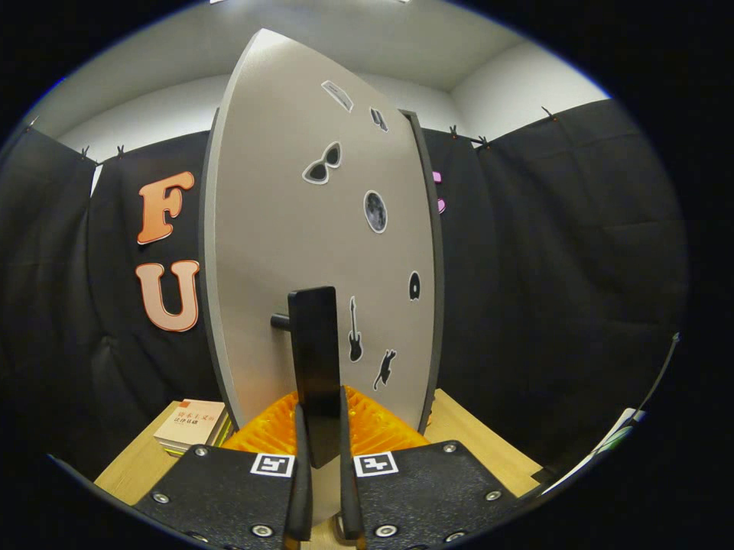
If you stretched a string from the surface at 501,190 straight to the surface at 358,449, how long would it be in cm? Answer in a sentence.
A straight line from the surface at 501,190 to the surface at 358,449 would be 113.4 centimetres long.
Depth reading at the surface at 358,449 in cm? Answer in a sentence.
The camera depth at the surface at 358,449 is 7.6 centimetres.
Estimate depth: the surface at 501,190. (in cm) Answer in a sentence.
In this image, the depth of the surface at 501,190 is roughly 91.1 centimetres.
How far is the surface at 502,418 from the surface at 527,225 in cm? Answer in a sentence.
The direct distance between the surface at 502,418 and the surface at 527,225 works out to 98.0 centimetres.
